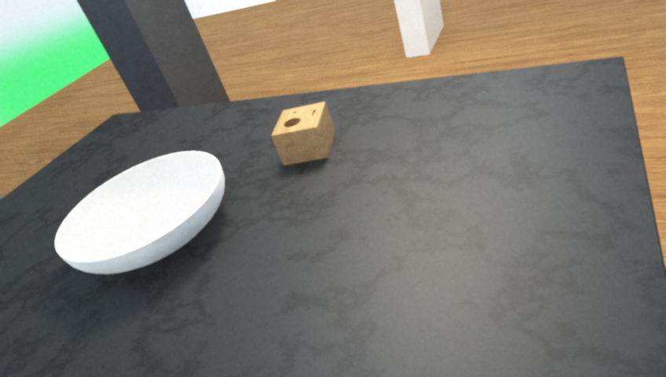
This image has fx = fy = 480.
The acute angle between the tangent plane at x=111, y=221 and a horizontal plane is 30 degrees.
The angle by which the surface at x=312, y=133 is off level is 90 degrees.
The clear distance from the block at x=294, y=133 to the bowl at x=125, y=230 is 3.6 inches.
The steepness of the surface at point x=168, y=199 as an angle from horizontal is 21 degrees.
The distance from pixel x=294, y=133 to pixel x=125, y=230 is 12.1 inches.
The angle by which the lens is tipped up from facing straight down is 57 degrees.
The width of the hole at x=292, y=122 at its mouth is 1.1 inches.
